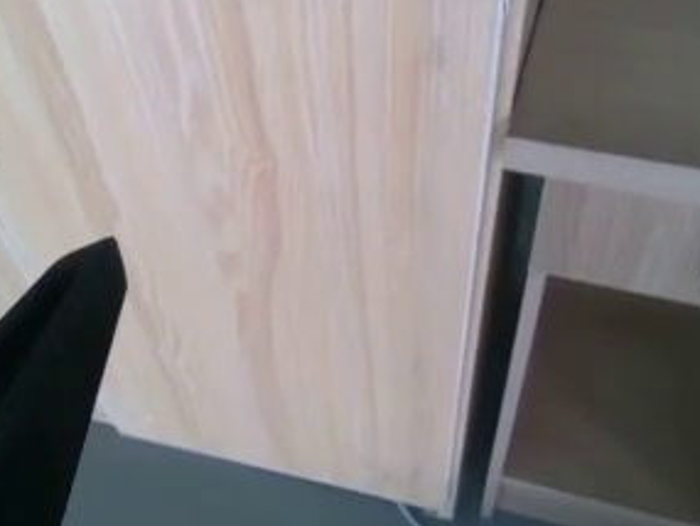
Input: Determine the distance from the cabinet door at (264, 207) to the spot at pixel (273, 97). Roughly is fine.
Output: Roughly 109 mm.
Input: Give me the depth of the cabinet door at (264, 207). Roughly is fine.
Output: Roughly 617 mm.
Input: how far away is the spot at pixel (659, 247) from the camera in this shot
Roughly is fine.
Output: Roughly 552 mm.
Input: Estimate depth: the spot at pixel (281, 426). Roughly is fine.
Output: Roughly 899 mm.
Input: When you look at this photo, can you tell me which of the two, the spot at pixel (229, 495) or the spot at pixel (273, 97), is positioned farther away from the camera that took it?
Output: The spot at pixel (229, 495).
